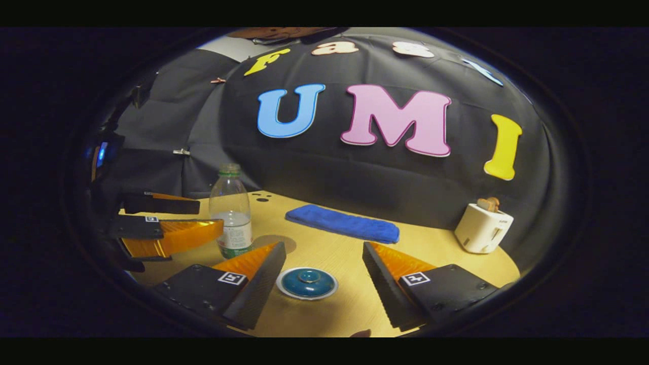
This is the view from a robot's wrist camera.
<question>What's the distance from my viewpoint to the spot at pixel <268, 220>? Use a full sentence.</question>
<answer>The picture puts the spot at pixel <268, 220> at a depth of 0.446 metres.</answer>
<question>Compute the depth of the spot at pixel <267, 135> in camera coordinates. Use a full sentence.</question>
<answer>The range from the camera to the spot at pixel <267, 135> is 0.611 metres.</answer>
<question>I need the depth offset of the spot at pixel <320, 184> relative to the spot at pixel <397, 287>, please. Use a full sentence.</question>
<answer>Along the optical axis, the spot at pixel <320, 184> is offset behind the spot at pixel <397, 287> by 0.543 metres.</answer>
